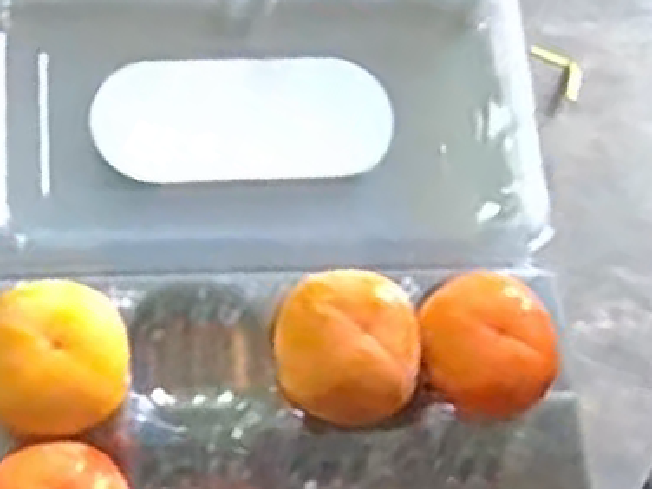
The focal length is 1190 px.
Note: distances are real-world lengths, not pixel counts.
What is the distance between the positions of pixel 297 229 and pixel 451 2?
139 millimetres

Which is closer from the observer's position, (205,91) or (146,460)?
(146,460)

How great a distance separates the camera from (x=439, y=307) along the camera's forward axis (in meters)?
0.49

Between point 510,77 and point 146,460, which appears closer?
point 146,460

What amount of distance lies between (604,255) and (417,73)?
0.70 metres

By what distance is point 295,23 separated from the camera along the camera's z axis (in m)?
0.59

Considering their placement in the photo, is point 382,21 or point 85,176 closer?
point 85,176

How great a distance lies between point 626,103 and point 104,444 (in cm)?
112.2

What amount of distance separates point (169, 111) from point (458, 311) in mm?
164

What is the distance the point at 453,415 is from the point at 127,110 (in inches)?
7.91

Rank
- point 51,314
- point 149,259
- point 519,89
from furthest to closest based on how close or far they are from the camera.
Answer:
point 519,89 > point 149,259 > point 51,314

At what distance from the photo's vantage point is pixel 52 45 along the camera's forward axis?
0.55m

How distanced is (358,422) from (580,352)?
739mm

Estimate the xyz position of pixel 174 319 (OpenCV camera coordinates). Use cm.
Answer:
(-6.4, 3.2, 50.1)

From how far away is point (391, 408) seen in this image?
1.574 ft

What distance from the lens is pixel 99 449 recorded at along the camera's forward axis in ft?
1.50

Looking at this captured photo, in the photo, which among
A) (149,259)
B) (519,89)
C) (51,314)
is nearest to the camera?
(51,314)

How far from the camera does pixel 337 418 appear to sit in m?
0.48

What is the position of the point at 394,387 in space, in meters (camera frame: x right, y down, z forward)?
(0.026, 0.056, 0.473)

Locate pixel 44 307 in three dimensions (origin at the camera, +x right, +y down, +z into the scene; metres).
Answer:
(-0.107, 0.024, 0.445)

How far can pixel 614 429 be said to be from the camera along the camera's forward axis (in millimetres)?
1160

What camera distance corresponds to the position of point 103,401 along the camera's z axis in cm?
45.3

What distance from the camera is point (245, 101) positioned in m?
0.56
